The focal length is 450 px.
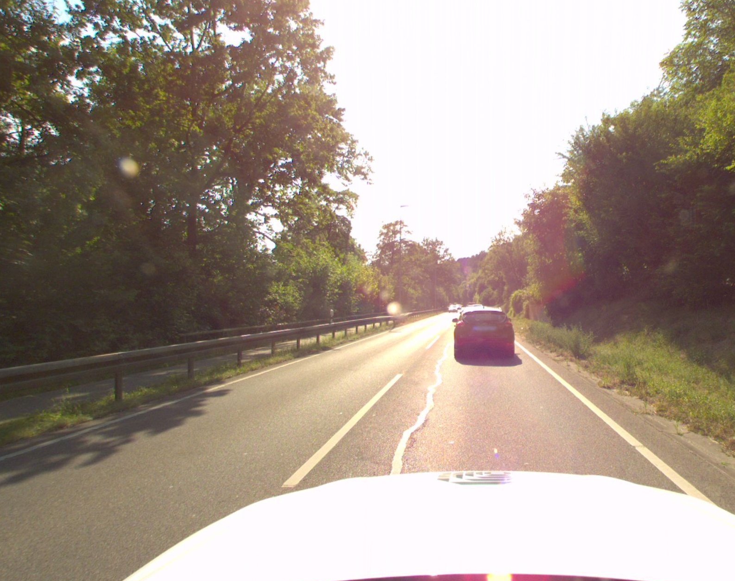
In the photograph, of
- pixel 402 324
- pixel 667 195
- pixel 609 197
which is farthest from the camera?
pixel 402 324

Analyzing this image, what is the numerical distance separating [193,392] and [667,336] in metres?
10.6

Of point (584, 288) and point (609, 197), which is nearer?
point (609, 197)

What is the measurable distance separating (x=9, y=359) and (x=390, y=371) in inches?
289

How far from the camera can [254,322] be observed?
65.5ft

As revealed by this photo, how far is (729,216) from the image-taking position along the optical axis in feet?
24.0

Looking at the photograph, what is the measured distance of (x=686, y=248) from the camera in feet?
35.1

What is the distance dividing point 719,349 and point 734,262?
346 cm

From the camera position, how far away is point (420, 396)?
7444 millimetres

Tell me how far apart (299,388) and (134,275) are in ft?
31.7

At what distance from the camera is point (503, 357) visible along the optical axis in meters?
12.5

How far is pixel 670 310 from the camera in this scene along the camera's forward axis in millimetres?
12313

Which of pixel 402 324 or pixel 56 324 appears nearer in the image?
pixel 56 324

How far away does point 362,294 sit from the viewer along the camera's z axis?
38.7 meters

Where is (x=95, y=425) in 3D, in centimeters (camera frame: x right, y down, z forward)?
(-346, 178, 692)

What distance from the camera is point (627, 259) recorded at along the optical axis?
15.5 metres

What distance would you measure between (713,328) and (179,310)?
49.3 ft

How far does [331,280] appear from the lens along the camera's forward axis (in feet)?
95.3

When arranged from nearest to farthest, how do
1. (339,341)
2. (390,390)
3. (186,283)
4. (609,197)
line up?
(390,390) → (609,197) → (186,283) → (339,341)

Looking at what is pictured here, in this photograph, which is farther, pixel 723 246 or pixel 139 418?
pixel 723 246

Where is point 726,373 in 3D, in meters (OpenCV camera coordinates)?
(6.09, 1.39, 6.49)

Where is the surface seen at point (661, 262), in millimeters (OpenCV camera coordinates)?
(9430, -905, 12790)

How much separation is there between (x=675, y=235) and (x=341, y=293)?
2180 cm
